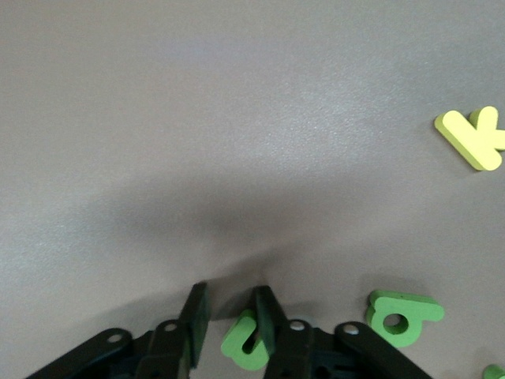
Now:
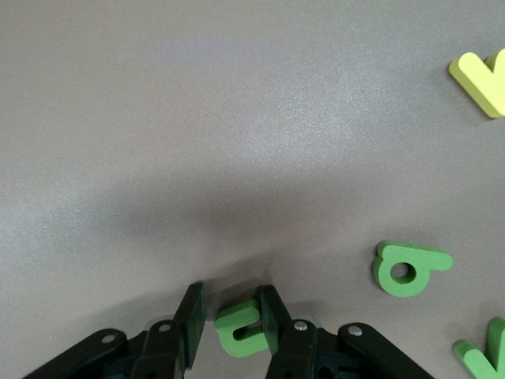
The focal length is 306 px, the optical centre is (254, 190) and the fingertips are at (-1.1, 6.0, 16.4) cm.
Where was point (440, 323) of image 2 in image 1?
[435, 371]
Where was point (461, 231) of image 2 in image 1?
[453, 281]
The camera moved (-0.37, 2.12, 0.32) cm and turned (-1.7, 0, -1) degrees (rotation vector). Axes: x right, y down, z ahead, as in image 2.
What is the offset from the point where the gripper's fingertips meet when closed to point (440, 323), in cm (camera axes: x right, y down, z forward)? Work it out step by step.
Match in image 1: (435, 371)
Lens distortion: small
Corrected for the turn = (435, 371) rotated by (1.7, 0, 1) degrees = (429, 362)
Shift in y = 362 - 323 = 39 px
Pixels from centre = 362 - 190 = 172 px
Depth = (focal length * move down - pixels from centre * move ahead) / shift = (306 * 2.12 - 172 * 0.32) / 39 = (648.72 - 55.04) / 39 = 593.68 / 39 = 15.2 cm
Right of the camera: about 9.4 cm
Down from the camera: about 6.7 cm
From the fingertips = (right, down, depth) - fingertips = (9.4, 6.7, 15.2) - (-1.1, 6.0, 16.4) = (10.5, 0.7, -1.2) cm
Between the fingers? no
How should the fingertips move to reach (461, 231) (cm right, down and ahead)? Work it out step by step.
Match in image 1: (453, 281)
Lens distortion: small
Corrected for the turn = (453, 281) rotated by (1.7, 0, 1) degrees = (450, 275)
Shift in y = 275 - 231 = 44 px
Pixels from centre = 275 - 190 = 85 px
Depth = (focal length * move down - pixels from centre * move ahead) / shift = (306 * 2.12 - 85 * 0.32) / 44 = (648.72 - 27.2) / 44 = 621.52 / 44 = 14.1 cm
Right of the camera: about 9.7 cm
Down from the camera: about 1.9 cm
From the fingertips = (right, down, depth) - fingertips = (9.7, 1.9, 14.1) - (-1.1, 6.0, 16.4) = (10.8, -4.1, -2.3) cm
Between the fingers? no
